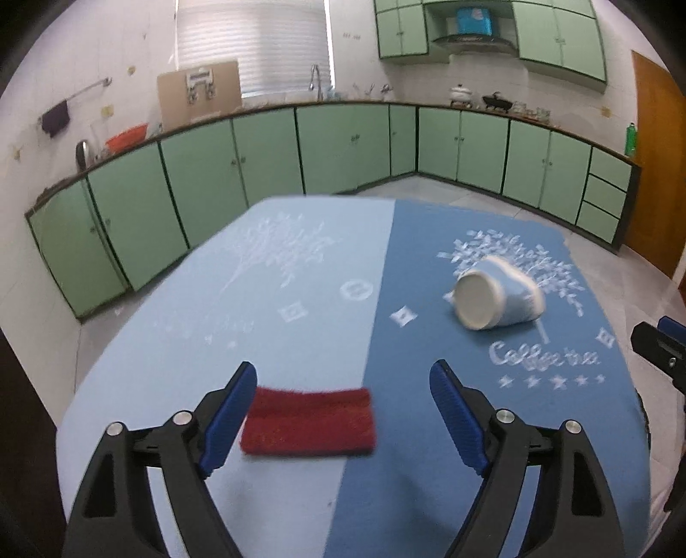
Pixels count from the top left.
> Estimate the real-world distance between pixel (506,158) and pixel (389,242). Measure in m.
2.10
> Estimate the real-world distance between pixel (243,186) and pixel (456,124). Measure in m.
1.85
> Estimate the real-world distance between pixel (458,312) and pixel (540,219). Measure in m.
2.07
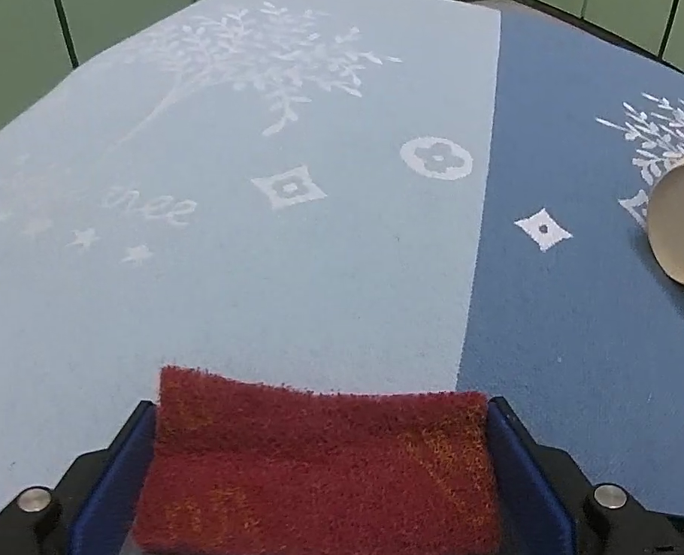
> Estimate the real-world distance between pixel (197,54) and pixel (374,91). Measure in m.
0.13
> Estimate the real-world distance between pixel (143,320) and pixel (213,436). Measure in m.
0.06
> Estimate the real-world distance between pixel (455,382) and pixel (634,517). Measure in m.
0.07
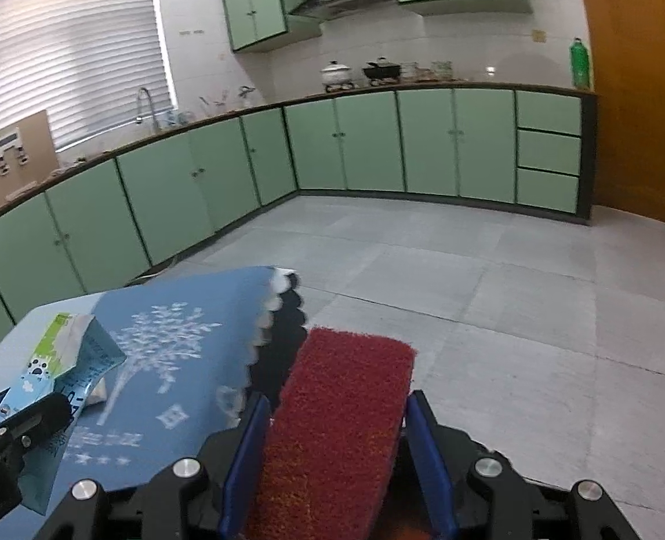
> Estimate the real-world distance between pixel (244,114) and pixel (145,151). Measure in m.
0.78
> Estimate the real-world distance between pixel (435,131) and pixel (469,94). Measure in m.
0.32
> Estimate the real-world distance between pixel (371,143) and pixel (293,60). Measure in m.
1.32
